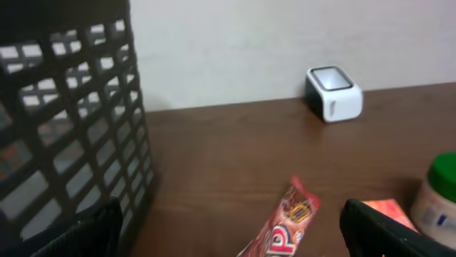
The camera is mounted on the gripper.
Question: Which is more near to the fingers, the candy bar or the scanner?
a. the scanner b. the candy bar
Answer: b

